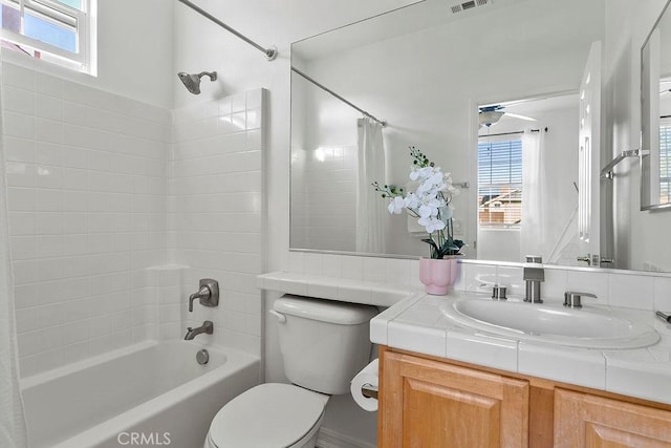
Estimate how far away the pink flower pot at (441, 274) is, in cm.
124.9
